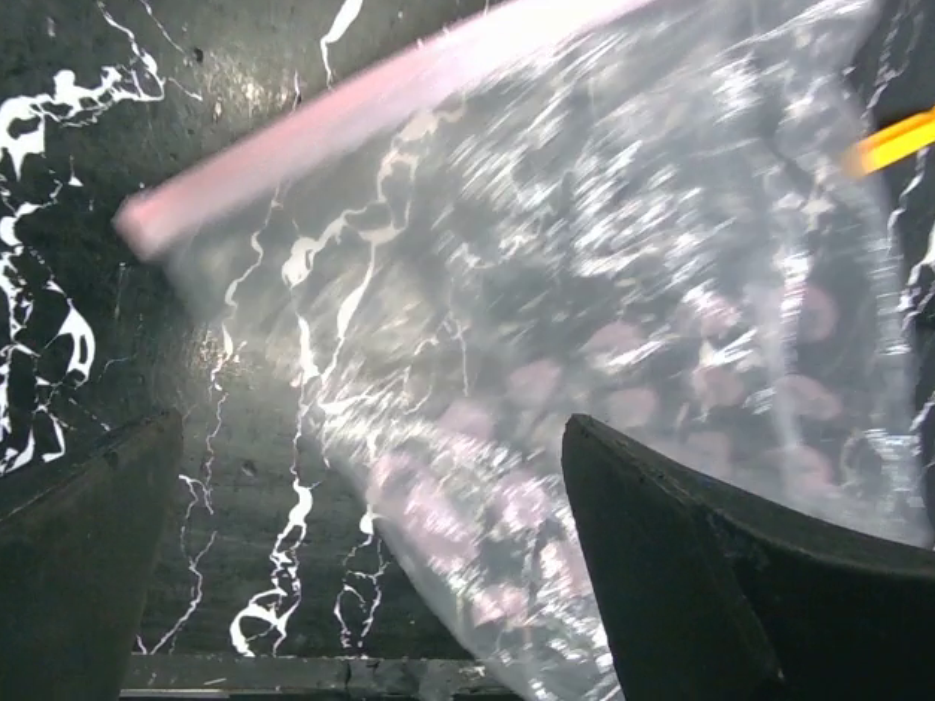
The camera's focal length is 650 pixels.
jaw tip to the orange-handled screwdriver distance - 0.34 meters
